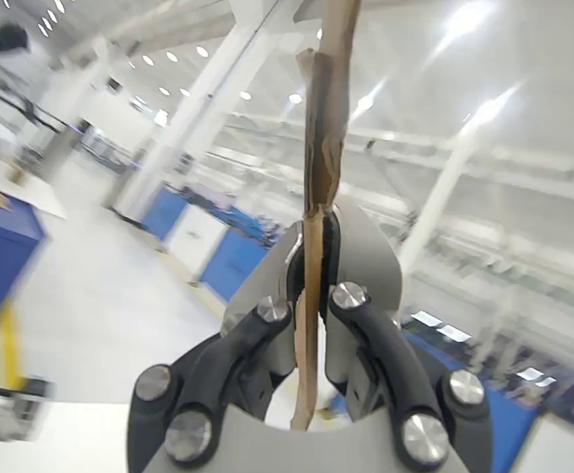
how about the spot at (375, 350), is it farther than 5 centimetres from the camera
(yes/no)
Yes.
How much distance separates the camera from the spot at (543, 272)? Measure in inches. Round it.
178
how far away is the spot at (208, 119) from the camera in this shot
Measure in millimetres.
5153
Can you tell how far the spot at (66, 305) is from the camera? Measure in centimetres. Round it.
264
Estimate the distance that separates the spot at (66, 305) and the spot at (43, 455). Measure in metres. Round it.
2.50
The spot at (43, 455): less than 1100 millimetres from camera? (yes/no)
Yes.
